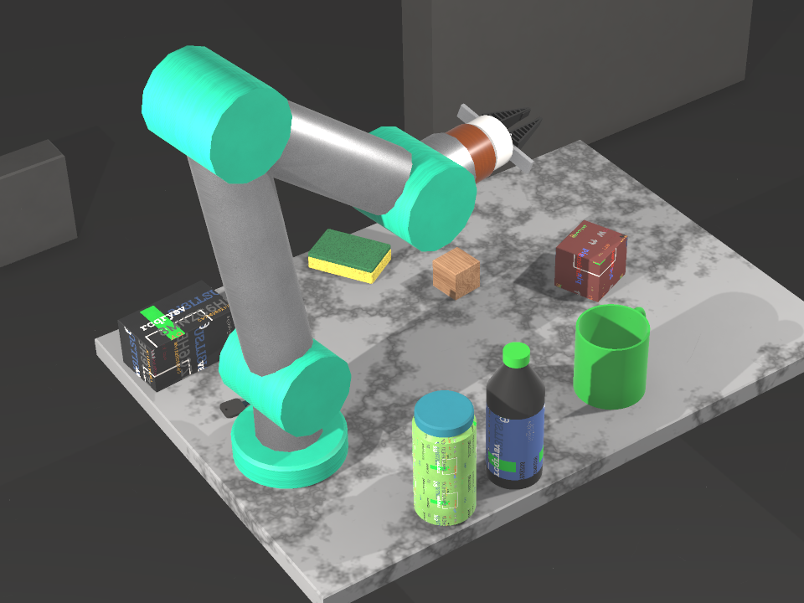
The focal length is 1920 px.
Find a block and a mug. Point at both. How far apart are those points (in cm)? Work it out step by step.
Block: at (456, 273), depth ~ 246.0 cm
Mug: at (611, 356), depth ~ 226.1 cm
Gap in the image plane ~ 20.4 cm
Depth gap = 246.0 - 226.1 = 19.9 cm
Total distance = sqrt(gap in the image plane**2 + depth gap**2) = sqrt(20.4**2 + 19.9**2) = 28.5 cm
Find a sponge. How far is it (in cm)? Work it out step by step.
Position in the image: (349, 255)
Edge pixels: (313, 246), (385, 265)
Span in pixels = sqrt((385 - 313)**2 + (265 - 246)**2) = 74 px
Real span ~ 10.0 cm
Distance = focal length * real span / span in pixels = 1920 * 10.0 / 74 = 259.5 cm
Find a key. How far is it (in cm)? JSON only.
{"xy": [233, 407], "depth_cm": 232.5}
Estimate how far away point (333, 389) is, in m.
2.176
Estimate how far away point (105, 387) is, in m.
3.721
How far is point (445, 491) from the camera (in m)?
2.123
